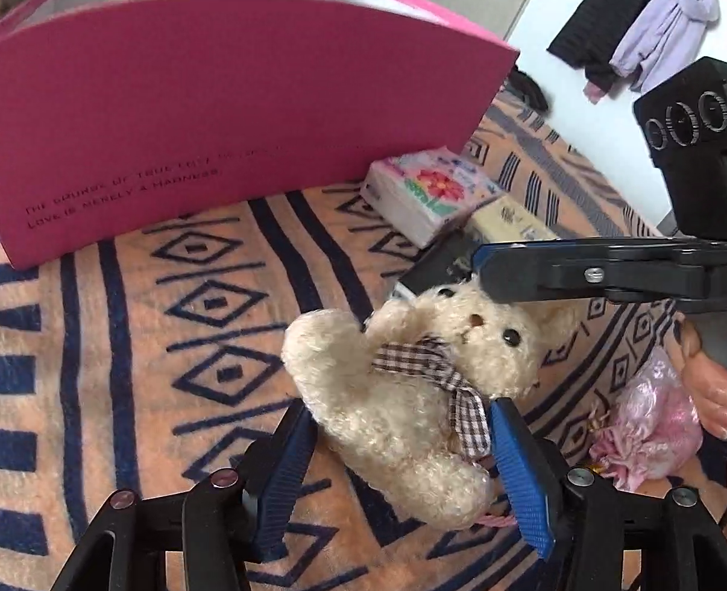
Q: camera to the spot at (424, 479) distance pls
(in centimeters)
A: 10 cm.
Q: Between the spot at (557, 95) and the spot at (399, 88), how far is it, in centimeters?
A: 165 cm.
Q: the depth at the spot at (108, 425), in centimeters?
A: 9 cm.
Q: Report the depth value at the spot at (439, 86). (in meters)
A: 0.17 m.
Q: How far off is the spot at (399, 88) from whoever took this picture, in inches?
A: 6 in.
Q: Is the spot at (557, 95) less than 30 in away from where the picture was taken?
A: No.
